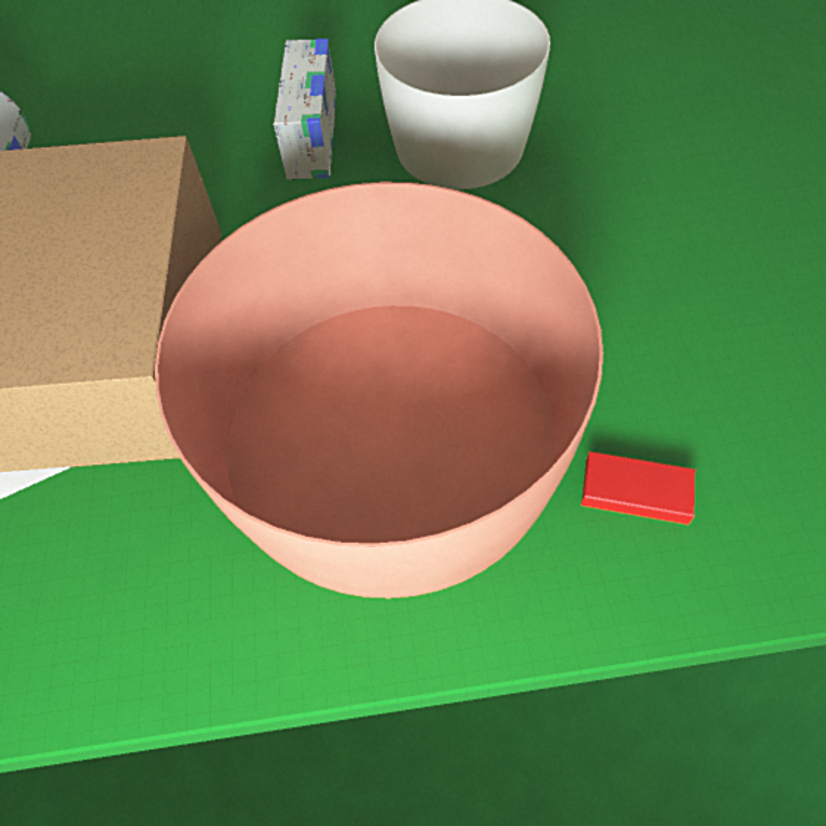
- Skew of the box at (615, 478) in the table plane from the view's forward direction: 74°
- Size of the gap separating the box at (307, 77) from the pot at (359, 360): 14 centimetres
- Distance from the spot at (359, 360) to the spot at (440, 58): 29 centimetres
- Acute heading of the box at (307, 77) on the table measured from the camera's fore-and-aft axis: 4°
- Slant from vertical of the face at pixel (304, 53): 90°
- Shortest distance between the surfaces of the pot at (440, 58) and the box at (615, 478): 25 centimetres
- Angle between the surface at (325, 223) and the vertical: 3°
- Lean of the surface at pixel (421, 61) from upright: 7°
